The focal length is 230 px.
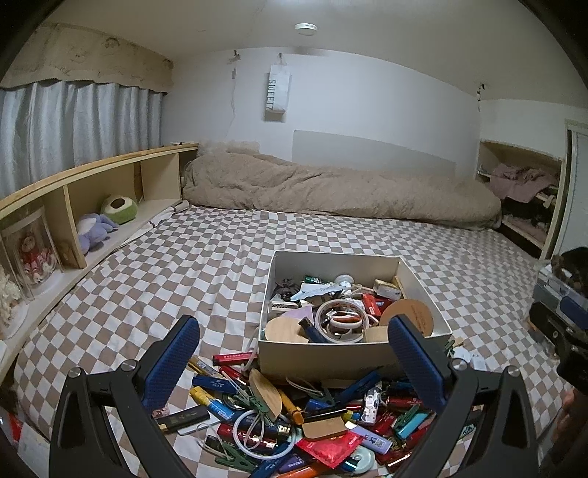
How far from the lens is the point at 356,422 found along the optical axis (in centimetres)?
24.9

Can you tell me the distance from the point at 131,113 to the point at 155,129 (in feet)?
0.899

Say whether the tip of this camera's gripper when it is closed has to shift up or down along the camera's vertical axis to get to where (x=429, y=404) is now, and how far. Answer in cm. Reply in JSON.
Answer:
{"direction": "down", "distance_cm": 2.4}

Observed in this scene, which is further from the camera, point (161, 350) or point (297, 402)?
point (297, 402)

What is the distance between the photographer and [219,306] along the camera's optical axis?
48.3 cm

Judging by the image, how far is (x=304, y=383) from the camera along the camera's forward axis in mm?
303

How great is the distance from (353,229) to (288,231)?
29.3cm

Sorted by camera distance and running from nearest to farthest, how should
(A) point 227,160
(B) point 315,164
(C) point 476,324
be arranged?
1. (C) point 476,324
2. (A) point 227,160
3. (B) point 315,164

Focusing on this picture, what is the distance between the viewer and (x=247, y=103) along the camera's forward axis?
1128mm

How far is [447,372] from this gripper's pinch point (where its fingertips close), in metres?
0.092

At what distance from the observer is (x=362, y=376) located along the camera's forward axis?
309 millimetres

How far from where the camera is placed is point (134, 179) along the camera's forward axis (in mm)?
945

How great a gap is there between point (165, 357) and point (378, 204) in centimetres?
113.0

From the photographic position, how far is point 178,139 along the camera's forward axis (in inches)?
47.70

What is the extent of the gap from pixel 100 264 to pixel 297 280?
1.968ft

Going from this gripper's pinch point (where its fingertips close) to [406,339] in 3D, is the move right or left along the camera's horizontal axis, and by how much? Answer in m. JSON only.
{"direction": "right", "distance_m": 0.053}

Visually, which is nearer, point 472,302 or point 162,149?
point 472,302

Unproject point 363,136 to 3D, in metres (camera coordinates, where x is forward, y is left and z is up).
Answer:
(1.213, -0.440, 0.707)

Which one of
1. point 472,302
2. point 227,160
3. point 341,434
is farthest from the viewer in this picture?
point 227,160

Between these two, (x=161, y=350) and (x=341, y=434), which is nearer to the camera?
(x=161, y=350)

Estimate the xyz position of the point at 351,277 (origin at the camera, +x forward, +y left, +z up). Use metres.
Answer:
(0.533, -0.146, -0.060)

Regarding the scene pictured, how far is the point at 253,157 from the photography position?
43.48 inches

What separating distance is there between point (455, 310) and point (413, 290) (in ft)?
0.701

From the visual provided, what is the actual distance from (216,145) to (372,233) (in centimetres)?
96.6

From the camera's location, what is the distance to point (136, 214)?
0.845 m

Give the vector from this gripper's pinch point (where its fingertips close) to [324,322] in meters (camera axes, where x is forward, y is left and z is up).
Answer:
(0.229, -0.054, -0.081)

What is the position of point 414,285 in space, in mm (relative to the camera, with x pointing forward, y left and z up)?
(432, -264, -73)
